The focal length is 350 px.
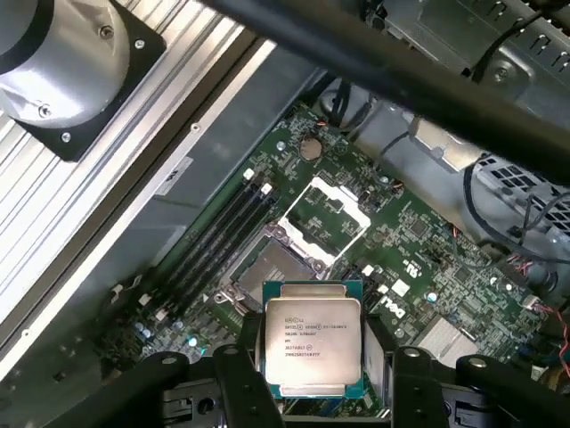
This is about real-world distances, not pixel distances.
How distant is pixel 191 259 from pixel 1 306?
211 mm

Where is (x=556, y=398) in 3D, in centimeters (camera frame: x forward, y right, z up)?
(8.8, 6.8, -4.5)

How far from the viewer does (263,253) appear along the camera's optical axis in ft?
1.058

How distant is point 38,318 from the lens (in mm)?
181

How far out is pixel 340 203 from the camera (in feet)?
1.066

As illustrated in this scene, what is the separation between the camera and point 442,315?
321 mm

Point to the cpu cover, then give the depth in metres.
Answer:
(325, 213), 0.325 metres

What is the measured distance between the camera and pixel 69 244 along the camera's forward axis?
180 millimetres

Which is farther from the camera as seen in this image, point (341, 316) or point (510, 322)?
point (510, 322)

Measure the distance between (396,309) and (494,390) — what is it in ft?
0.765

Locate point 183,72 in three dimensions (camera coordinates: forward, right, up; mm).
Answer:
(353, -104, 147)

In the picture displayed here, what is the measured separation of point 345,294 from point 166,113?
0.279 m

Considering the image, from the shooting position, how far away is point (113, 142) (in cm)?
35.5

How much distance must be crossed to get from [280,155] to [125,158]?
0.160 meters

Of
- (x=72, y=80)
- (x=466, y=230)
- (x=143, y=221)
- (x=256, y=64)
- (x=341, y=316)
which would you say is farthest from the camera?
(x=466, y=230)

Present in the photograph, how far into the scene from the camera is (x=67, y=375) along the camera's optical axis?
250 millimetres

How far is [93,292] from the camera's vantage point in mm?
249

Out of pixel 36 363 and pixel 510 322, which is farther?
pixel 510 322
